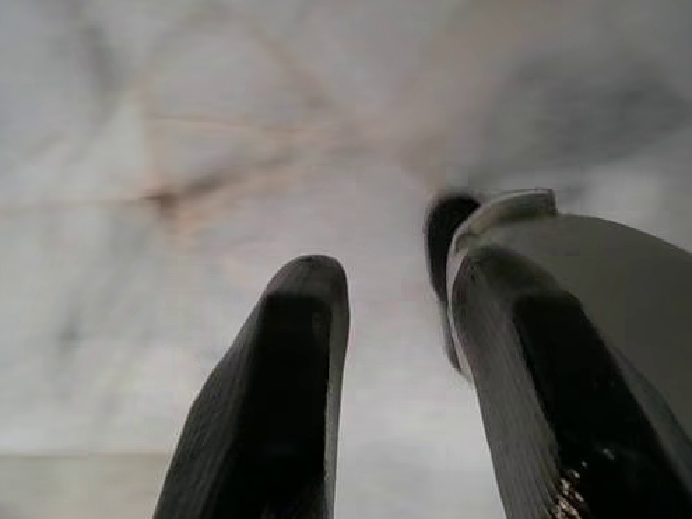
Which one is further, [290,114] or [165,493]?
[290,114]

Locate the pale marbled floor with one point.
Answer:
(190,109)

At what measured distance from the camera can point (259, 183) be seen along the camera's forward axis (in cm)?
65.1

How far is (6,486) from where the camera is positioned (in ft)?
2.731

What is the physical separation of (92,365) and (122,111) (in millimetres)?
325

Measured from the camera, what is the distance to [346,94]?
62.6 cm

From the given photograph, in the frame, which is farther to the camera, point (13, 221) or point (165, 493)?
point (13, 221)

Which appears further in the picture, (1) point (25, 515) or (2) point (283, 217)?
(1) point (25, 515)

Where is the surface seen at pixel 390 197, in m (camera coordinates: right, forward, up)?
(0.050, 0.629, 0.068)

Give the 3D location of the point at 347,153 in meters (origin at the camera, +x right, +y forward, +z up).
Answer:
(0.002, 0.631, 0.118)

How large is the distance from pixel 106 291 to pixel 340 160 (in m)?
0.338

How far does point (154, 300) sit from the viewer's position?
0.697 meters

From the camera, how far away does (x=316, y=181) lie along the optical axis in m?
0.639

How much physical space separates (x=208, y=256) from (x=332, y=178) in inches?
6.78

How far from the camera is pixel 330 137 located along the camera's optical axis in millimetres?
632

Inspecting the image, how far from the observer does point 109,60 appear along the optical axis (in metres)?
0.721

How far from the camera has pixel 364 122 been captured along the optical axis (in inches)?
24.62

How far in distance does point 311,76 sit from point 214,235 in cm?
21.3
